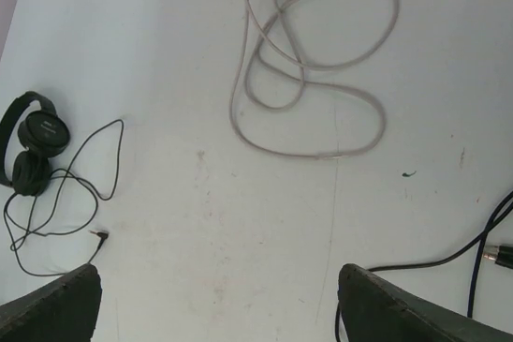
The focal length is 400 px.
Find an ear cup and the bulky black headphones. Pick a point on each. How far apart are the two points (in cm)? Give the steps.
Ear cup: at (33, 166), depth ≈ 58.9 cm
Bulky black headphones: at (43, 133), depth ≈ 58.5 cm
Offset across the image ≈ 5.0 cm
Depth offset = 58.9 − 58.5 = 0.4 cm
Straight-line distance = √(offset across the image² + depth offset²) = √(5.0² + 0.4²) = 5.0 cm
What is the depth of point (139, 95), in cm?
57.5
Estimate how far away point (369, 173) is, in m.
0.403
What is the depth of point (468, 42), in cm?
38.4
